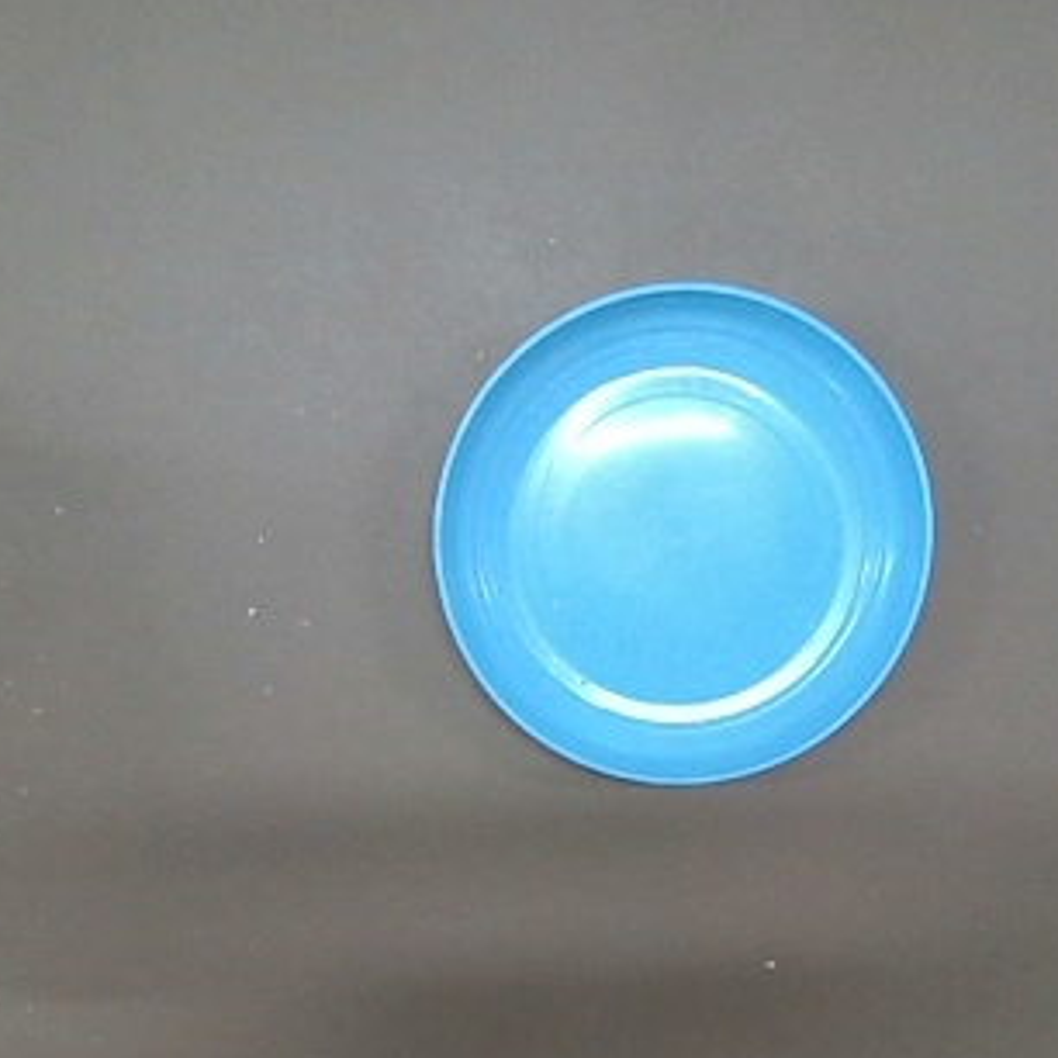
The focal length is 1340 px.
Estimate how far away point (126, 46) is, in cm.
52.8
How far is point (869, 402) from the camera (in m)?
0.527
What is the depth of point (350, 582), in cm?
56.1
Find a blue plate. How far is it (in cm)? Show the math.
Location: (686, 516)
Edge pixels: (684, 285), (684, 783)
Size in pixels = 783 - 285 = 498 px
Actual size ≈ 19.9 cm
Distance = focal length · actual size / size in pixels = 1340 · 19.9 / 498 = 53.5 cm
